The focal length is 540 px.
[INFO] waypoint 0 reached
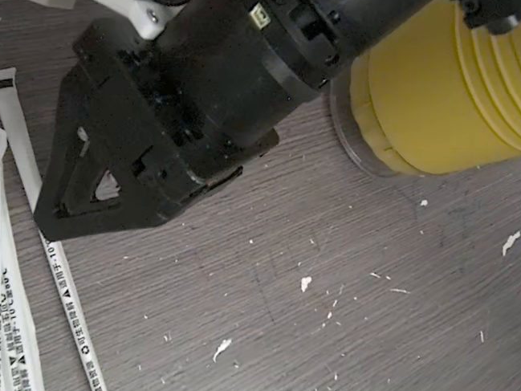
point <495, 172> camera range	51 centimeters
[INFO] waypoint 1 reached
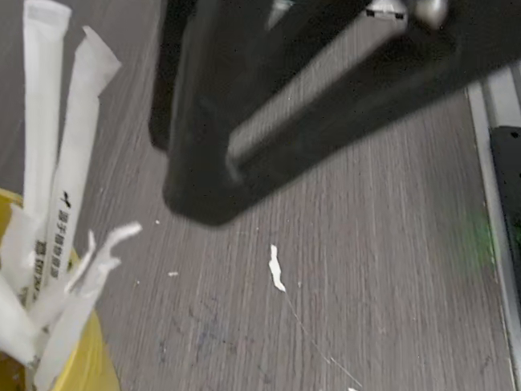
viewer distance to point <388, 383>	34 centimeters
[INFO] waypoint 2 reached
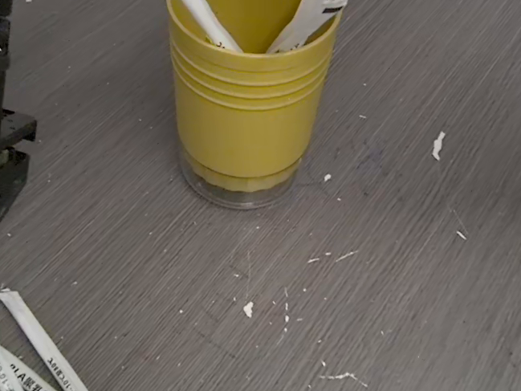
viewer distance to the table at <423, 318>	41 centimeters
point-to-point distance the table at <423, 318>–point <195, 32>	25 centimeters
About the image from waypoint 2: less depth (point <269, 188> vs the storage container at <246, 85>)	The storage container at <246, 85>
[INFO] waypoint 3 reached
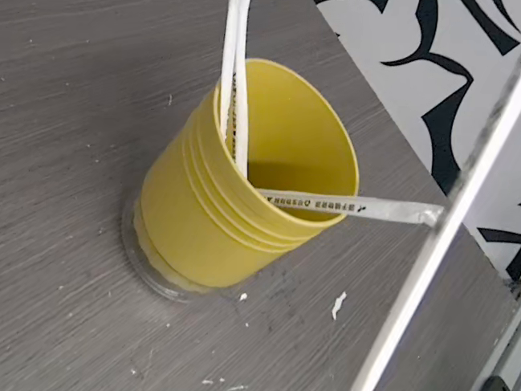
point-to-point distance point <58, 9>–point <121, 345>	30 centimeters
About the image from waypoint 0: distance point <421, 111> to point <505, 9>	19 centimeters
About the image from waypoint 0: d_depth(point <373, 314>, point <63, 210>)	16 centimeters
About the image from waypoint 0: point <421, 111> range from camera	34 centimeters
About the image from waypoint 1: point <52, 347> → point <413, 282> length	26 centimeters
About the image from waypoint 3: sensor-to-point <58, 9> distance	49 centimeters
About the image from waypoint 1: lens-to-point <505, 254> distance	40 centimeters
